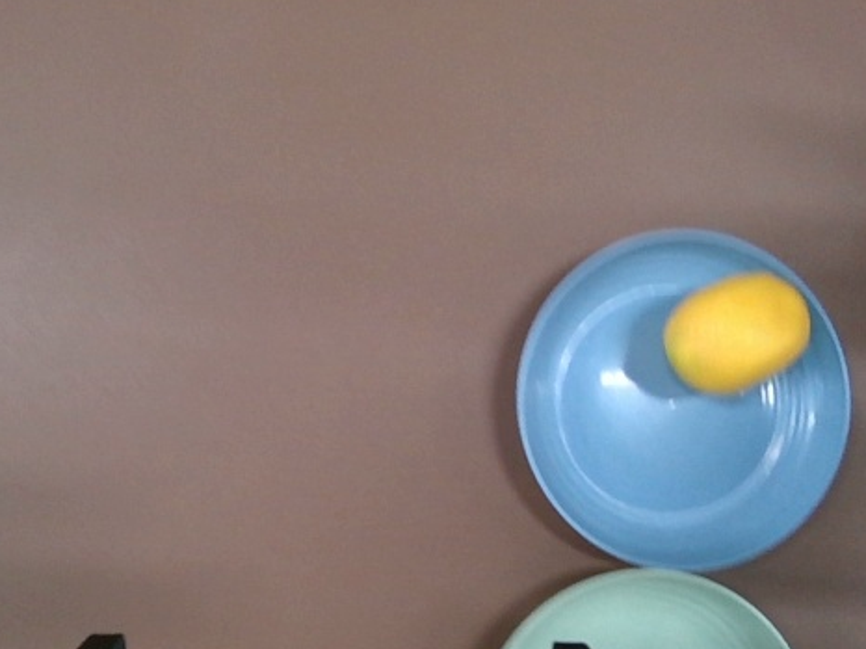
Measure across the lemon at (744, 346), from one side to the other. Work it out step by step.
Real size ≈ 5.3 cm
Edges: (716, 283), (760, 382)
Apparent size = √((760 - 716)² + (382 - 283)²) = 108 px
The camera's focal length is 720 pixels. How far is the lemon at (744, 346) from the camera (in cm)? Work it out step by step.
Depth = focal length × real size / apparent size = 720 × 5.3 / 108 = 35.3 cm
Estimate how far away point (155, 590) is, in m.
0.43
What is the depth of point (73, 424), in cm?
42.7
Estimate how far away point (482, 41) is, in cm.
44.2
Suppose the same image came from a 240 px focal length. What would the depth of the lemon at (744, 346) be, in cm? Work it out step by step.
Depth = focal length × real size / apparent size = 240 × 5.3 / 108 = 11.8 cm
